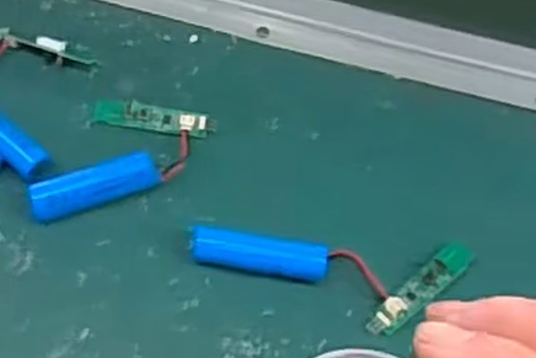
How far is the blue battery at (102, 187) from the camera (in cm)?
45.5
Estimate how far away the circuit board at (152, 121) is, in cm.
48.4
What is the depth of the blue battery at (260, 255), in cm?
44.0
